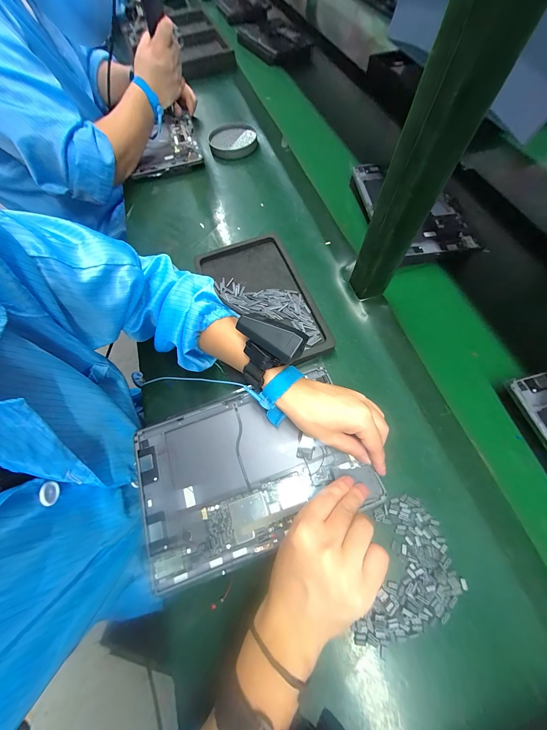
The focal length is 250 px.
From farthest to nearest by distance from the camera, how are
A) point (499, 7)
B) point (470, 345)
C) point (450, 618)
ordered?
point (470, 345) → point (450, 618) → point (499, 7)

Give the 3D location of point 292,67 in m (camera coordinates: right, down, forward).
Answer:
(0.056, -0.891, 0.752)

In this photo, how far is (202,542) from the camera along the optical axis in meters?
0.261

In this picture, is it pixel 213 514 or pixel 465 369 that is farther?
pixel 465 369

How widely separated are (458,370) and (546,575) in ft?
0.802

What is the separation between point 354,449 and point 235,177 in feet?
2.006

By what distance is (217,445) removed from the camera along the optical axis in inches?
11.99

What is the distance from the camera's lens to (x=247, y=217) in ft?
1.663

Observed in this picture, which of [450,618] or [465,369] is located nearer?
[450,618]

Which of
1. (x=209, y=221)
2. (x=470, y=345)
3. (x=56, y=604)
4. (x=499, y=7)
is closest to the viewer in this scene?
(x=499, y=7)

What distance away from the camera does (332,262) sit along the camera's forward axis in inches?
17.18

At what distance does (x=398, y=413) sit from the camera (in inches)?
12.95

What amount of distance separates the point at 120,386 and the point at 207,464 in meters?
0.147

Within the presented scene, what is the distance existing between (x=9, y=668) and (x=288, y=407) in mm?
267

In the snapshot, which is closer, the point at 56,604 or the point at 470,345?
the point at 56,604

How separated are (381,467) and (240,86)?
1.033 m

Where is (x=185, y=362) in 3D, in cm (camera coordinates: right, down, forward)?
(-11.0, -0.3, 31.4)

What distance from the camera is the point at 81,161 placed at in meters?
0.447

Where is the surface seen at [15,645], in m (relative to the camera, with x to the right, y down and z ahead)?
(-0.182, 0.198, 0.177)

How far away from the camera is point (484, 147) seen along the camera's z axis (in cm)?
60.1

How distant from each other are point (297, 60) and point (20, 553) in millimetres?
1242

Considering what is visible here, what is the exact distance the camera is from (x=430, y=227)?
0.446 m

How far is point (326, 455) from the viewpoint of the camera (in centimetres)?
29.0
